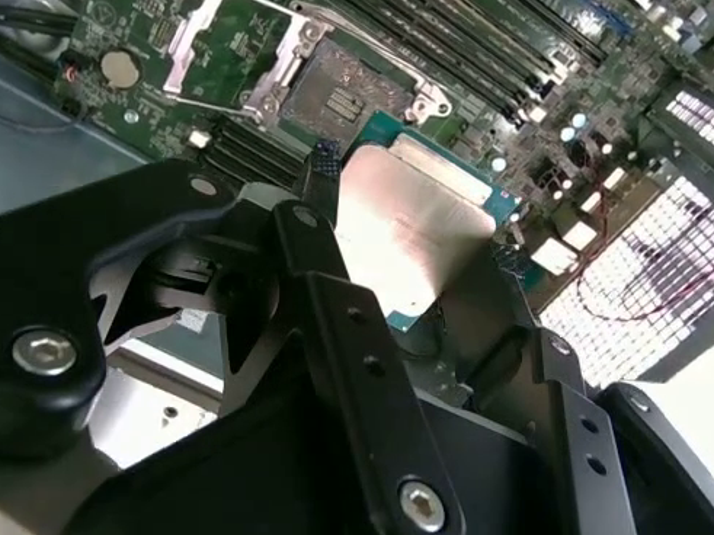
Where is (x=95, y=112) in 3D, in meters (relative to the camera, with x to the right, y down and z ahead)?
(-0.150, -0.089, 0.329)

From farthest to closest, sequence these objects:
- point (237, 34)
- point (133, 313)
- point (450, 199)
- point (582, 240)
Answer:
point (582, 240), point (237, 34), point (450, 199), point (133, 313)

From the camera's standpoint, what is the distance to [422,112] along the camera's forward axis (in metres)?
0.318

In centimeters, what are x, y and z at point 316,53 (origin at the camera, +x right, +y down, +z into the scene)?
(-2.1, -11.4, 30.5)

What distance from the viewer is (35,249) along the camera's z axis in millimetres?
76

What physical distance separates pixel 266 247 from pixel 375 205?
0.046 m

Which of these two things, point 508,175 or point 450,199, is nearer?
point 450,199

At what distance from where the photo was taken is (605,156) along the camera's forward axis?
0.331 meters

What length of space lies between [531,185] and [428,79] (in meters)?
0.091

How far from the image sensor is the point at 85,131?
0.328 metres

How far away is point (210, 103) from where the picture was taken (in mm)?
324

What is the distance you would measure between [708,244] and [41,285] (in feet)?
0.898

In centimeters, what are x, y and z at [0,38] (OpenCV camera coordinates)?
(-20.1, -13.0, 32.3)

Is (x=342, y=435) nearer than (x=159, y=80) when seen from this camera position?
Yes

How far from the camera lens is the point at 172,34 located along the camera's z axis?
30.6cm

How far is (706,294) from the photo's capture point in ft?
0.794

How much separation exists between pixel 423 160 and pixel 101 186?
0.075 metres

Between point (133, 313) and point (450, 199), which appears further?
point (450, 199)

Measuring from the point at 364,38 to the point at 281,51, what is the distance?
43 mm

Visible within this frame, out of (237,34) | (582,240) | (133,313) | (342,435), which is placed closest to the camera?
(342,435)

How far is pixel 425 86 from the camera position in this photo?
0.314 metres

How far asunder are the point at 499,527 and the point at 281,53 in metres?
0.273

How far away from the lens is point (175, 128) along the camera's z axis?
1.095 feet
